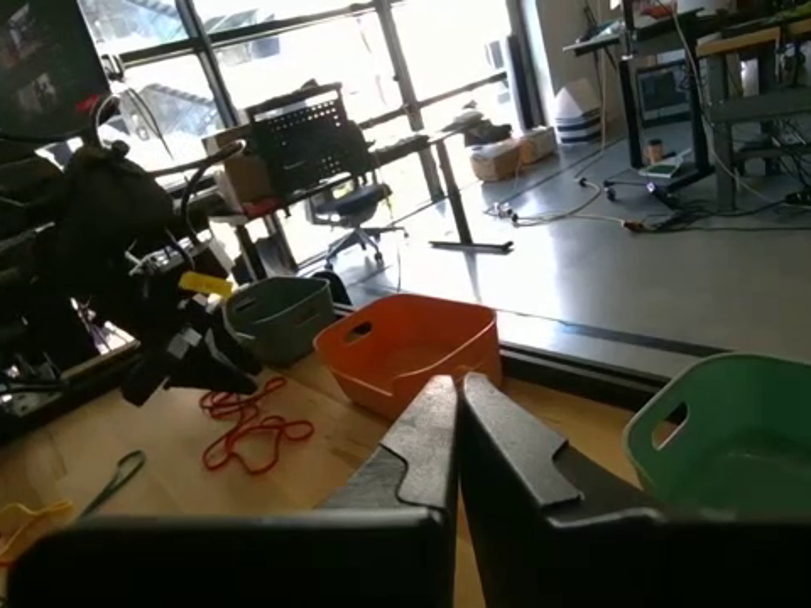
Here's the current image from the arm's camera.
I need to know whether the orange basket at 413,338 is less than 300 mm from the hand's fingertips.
Nope
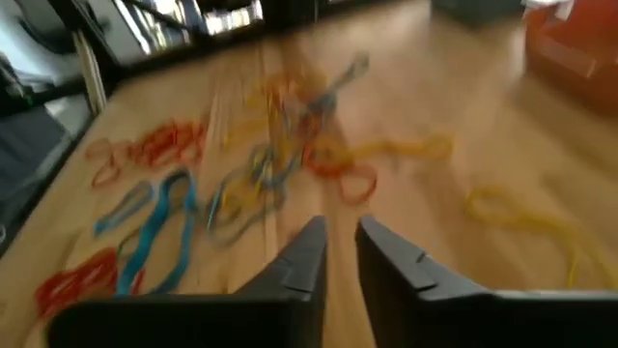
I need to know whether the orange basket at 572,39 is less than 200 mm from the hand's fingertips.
Nope
